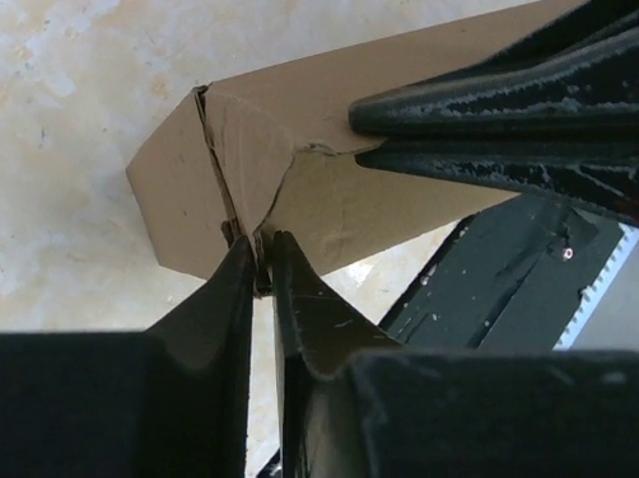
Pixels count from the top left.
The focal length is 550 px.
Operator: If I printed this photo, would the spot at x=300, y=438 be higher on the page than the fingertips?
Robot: No.
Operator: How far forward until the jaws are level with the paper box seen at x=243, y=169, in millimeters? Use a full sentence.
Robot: In the gripper's forward direction, the gap from the tips to the paper box seen at x=243, y=169 measures 10 mm.
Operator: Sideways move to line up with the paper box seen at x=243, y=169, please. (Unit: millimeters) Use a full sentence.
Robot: With respect to the gripper tips, the lateral displacement of the paper box seen at x=243, y=169 is 6 mm to the left.
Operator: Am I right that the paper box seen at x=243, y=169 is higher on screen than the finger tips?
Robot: Yes.
